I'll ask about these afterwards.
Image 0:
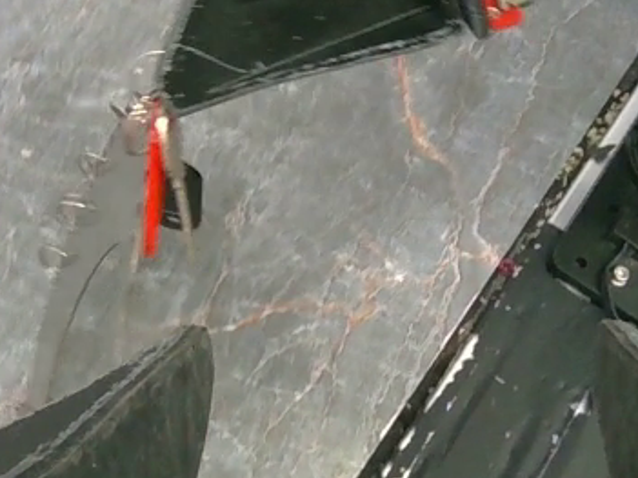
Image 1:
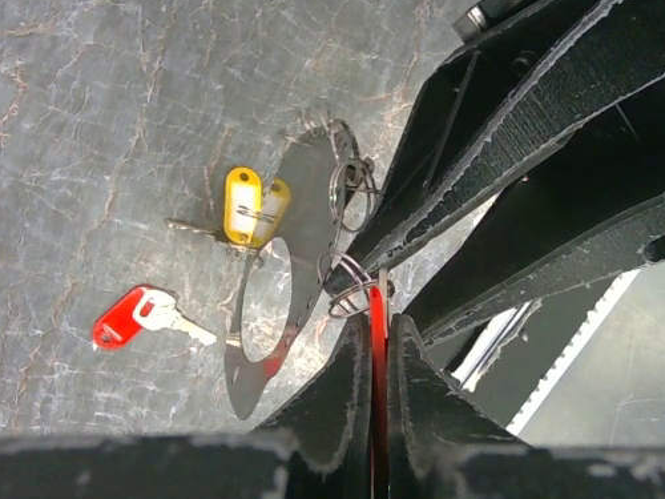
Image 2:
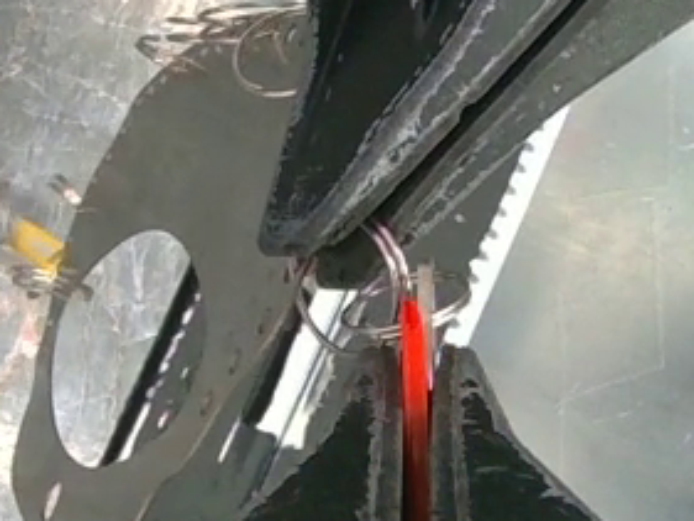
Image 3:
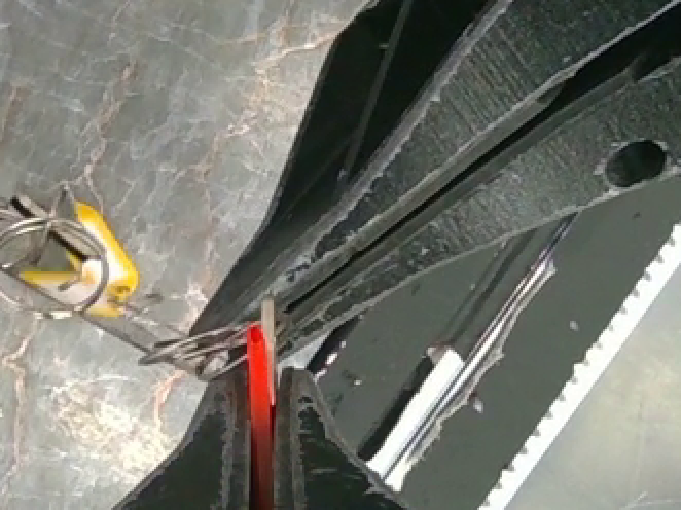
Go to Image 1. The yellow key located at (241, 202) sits 14.4 in from the camera.
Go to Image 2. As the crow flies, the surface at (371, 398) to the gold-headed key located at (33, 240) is 12.0 in.
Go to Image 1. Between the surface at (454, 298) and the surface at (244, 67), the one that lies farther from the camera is the surface at (244, 67).
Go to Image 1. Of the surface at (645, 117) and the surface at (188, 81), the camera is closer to the surface at (645, 117).
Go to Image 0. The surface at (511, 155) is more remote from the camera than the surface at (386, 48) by 8.8 in.
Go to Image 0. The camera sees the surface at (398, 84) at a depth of 17.3 in.
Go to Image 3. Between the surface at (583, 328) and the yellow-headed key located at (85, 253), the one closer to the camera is the yellow-headed key located at (85, 253).
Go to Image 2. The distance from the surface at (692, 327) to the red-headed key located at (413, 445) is 18.5 in.
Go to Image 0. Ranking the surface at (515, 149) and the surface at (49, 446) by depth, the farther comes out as the surface at (515, 149).
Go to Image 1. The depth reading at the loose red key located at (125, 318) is 14.5 in.
